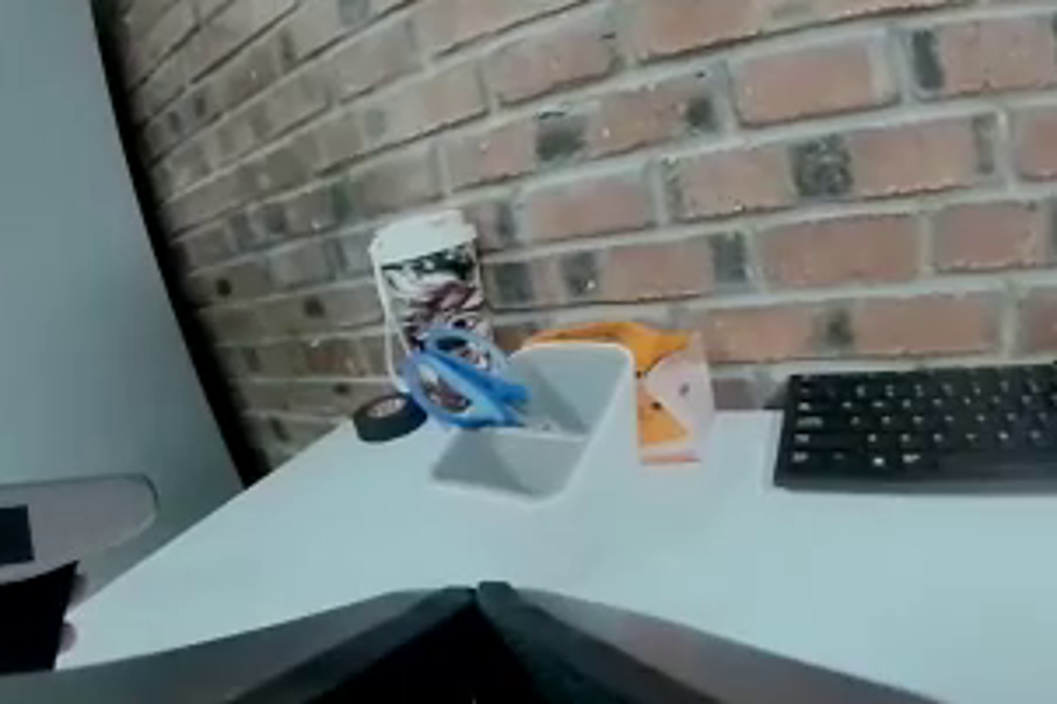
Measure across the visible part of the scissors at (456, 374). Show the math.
Real size: about 7.3 cm
Opposite edges: (425, 343), (509, 427)
Size in pixels = sqrt((509 - 425)^2 + (427 - 343)^2) = 119 px
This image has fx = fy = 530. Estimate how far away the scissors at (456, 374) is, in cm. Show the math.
Depth = focal length * real size / size in pixels = 530 * 7.3 / 119 = 32.5 cm
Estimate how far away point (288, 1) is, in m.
0.480
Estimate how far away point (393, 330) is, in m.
0.436
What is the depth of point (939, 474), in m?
0.221
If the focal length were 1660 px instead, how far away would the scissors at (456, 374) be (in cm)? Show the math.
Depth = focal length * real size / size in pixels = 1660 * 7.3 / 119 = 101.8 cm
